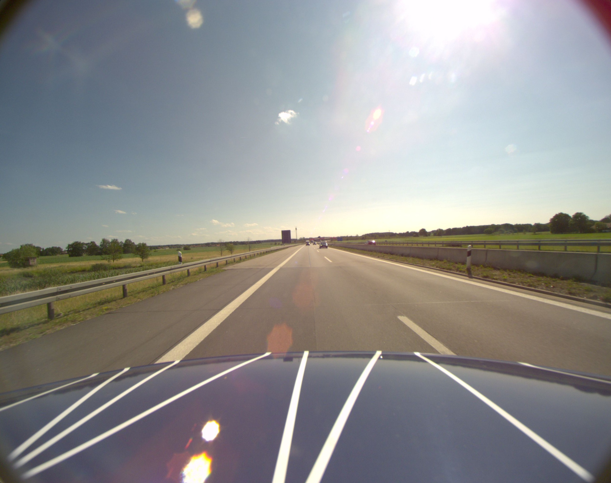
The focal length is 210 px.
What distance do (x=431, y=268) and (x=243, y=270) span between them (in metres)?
10.8

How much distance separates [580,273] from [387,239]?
5557 centimetres

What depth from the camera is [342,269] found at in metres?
12.5

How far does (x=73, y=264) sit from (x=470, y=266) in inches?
3456

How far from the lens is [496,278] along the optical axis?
7.86 metres

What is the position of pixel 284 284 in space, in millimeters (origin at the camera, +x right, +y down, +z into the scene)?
(-870, 1614, 8493)

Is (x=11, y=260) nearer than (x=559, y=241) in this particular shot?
No

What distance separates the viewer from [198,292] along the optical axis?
7.48m

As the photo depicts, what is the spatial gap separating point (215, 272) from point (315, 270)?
564cm

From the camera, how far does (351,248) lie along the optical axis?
1451 inches

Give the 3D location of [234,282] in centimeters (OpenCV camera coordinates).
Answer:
(-308, 166, 916)

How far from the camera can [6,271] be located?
47307mm

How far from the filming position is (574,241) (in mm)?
16889

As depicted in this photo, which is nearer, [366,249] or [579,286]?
[579,286]

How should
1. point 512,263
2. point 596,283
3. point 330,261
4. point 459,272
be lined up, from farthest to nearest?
point 330,261 → point 459,272 → point 512,263 → point 596,283

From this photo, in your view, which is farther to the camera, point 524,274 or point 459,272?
point 459,272

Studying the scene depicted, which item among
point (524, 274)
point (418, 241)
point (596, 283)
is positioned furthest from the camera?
point (418, 241)

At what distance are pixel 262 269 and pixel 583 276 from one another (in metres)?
12.9

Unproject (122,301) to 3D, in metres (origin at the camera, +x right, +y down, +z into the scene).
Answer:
(-5.73, 1.81, 6.70)

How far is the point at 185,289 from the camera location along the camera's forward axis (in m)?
8.15

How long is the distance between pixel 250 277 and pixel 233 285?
183 cm

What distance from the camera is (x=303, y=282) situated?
28.6 feet

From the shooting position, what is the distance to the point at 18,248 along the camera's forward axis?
2834 inches
